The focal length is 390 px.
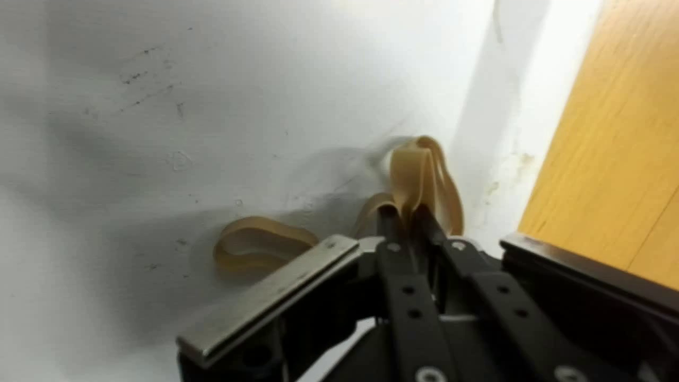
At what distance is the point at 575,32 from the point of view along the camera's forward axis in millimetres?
167

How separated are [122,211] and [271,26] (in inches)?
4.55

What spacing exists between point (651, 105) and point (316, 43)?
31.0 centimetres

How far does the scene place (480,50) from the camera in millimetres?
170

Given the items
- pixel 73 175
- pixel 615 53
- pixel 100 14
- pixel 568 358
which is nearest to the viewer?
pixel 568 358

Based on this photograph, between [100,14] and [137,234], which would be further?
[137,234]

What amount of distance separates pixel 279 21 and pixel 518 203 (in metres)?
0.14

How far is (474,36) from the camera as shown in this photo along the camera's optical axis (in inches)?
6.63

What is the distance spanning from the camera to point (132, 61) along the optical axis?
0.565 ft

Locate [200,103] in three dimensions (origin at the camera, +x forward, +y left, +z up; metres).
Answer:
(0.178, 0.063, 0.040)

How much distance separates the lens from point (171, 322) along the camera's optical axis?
0.21 metres

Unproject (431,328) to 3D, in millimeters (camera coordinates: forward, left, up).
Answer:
(82, -20, -29)

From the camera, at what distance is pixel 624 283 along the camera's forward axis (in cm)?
10.2

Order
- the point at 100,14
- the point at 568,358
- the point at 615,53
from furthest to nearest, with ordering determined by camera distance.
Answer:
the point at 615,53 > the point at 100,14 > the point at 568,358

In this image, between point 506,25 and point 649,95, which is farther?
point 649,95

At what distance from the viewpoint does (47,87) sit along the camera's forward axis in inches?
6.88

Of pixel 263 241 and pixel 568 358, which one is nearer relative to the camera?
pixel 568 358

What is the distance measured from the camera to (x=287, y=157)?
0.19 metres

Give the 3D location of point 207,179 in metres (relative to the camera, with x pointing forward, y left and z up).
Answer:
(0.189, 0.064, 0.006)

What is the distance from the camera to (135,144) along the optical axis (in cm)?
18.3

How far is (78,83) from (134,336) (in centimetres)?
13.5

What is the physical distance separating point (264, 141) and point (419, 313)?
12.0 cm

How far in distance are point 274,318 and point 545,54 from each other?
0.16 metres
